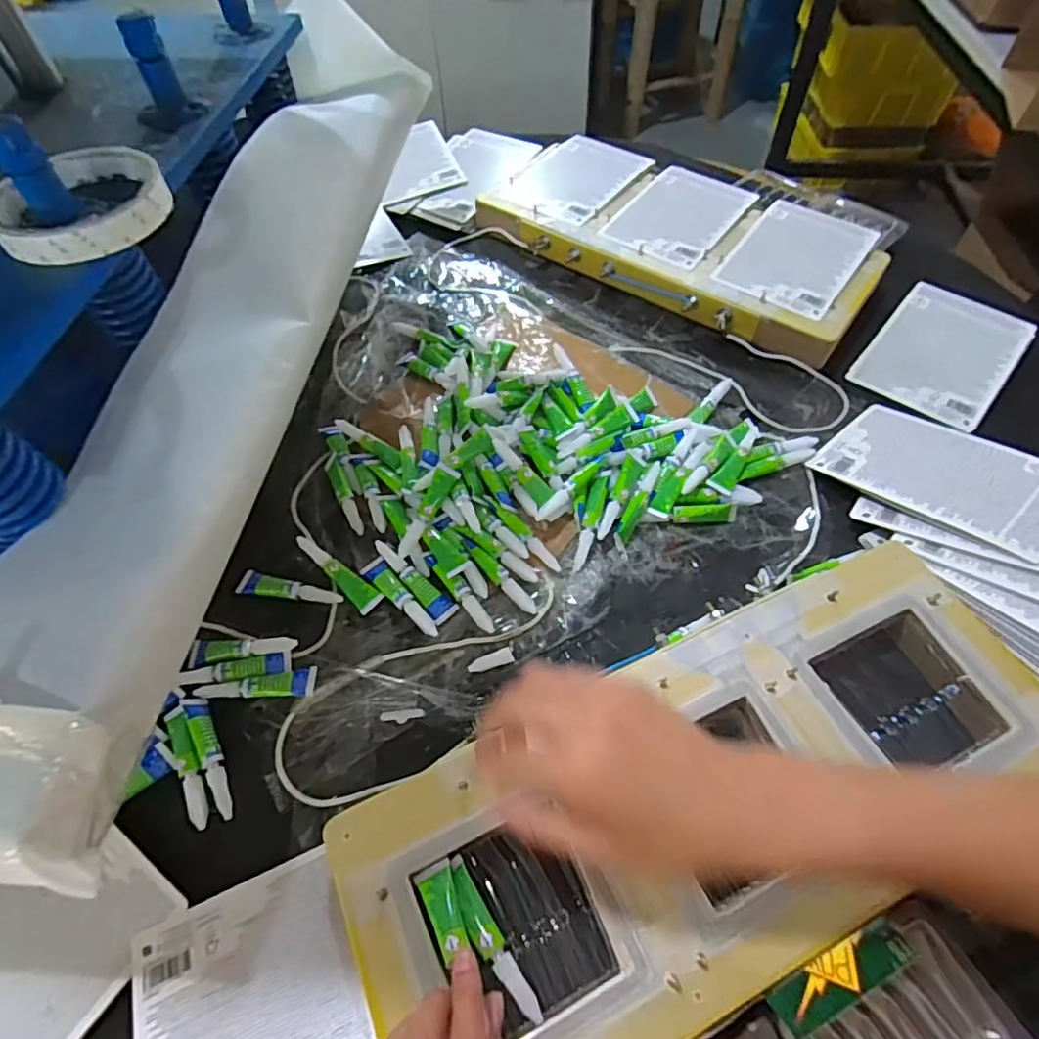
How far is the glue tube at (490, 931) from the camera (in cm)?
30.9
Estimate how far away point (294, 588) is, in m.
0.448
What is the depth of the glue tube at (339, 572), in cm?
45.8
